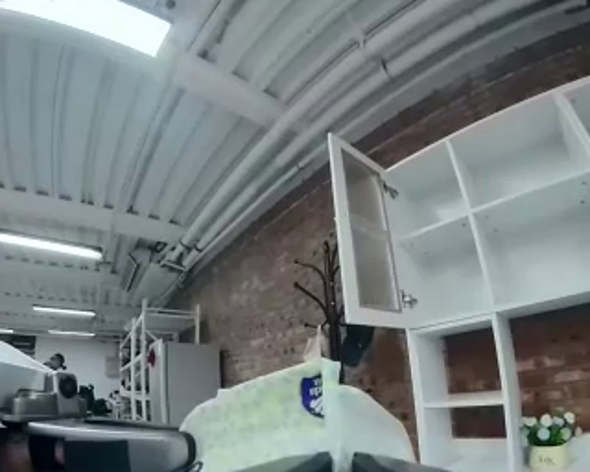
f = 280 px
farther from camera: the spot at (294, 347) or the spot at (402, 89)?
the spot at (294, 347)
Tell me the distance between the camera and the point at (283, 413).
0.12 m
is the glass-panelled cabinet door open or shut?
Open, swung outward.
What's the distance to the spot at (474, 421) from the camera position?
0.76 m
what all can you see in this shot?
A white shelving unit, a potted plant with white flowers, a dark coat rack, a pale green-white bag or cloth with a blue emblem, a white rack, ceiling lights and a brick wall.
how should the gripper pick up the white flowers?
Grip the pot gently, avoid the blooms, keep it upright.
